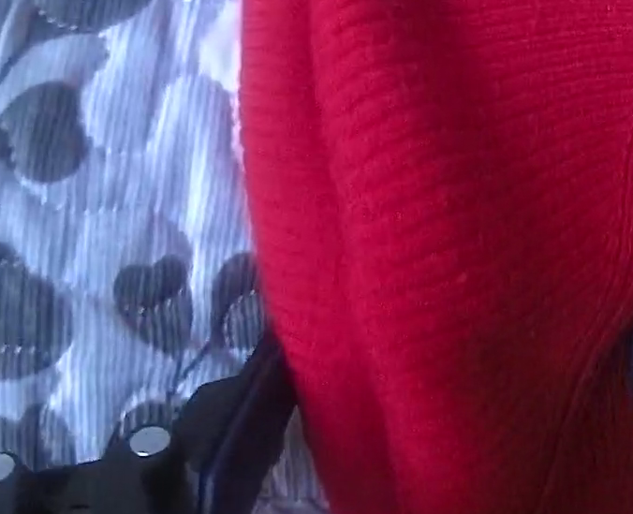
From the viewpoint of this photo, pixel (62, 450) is 10.5 cm away.
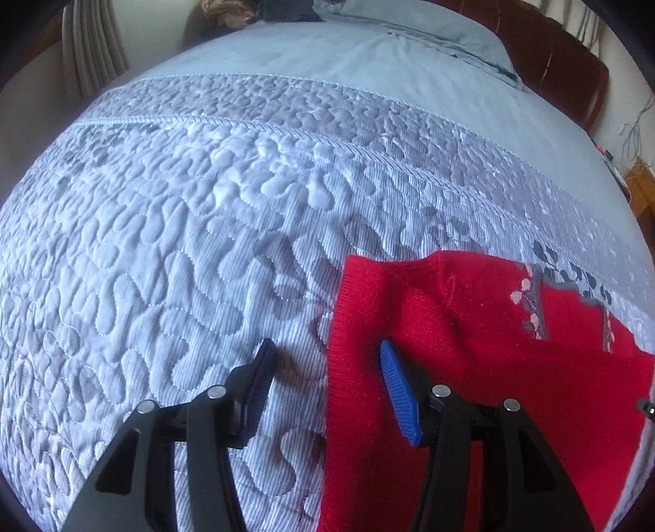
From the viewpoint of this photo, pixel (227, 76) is 26.8 cm away.
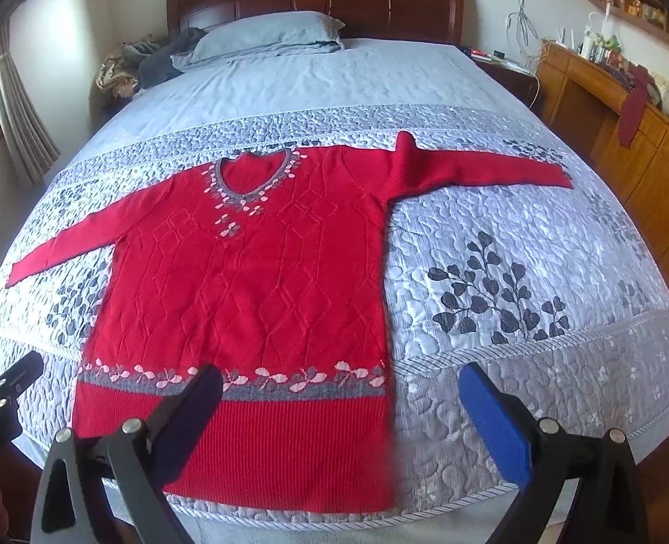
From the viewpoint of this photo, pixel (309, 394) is 24.9 cm away.
